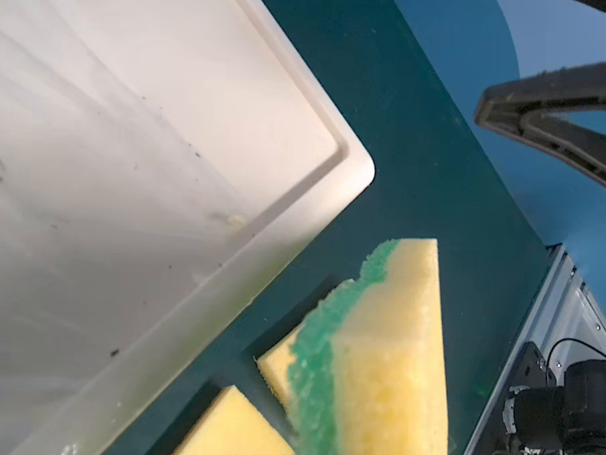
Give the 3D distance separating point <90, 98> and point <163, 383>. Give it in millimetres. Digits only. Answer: 73
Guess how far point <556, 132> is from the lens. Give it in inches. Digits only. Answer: 5.3
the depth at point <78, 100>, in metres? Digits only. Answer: 0.129
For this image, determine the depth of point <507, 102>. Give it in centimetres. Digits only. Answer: 13.1
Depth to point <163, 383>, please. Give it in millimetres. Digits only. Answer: 119
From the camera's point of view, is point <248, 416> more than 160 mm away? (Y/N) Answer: Y
